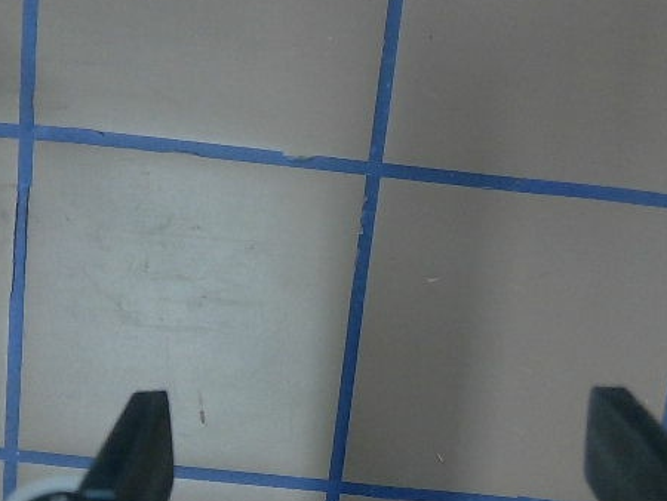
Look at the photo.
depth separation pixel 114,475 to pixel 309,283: 14.7 inches
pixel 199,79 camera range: 18.1 inches
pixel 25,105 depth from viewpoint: 18.1 inches
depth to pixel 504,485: 20.3 inches
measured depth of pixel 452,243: 19.0 inches
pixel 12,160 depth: 18.3 inches
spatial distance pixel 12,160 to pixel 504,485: 16.5 inches
